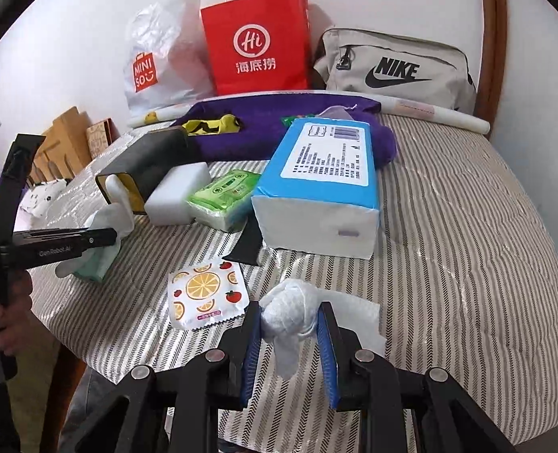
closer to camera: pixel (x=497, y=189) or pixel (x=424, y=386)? Pixel (x=424, y=386).
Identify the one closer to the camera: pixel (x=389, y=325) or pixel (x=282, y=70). Pixel (x=389, y=325).
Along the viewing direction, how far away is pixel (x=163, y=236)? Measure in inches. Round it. 9 inches.
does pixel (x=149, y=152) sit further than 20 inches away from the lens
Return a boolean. False
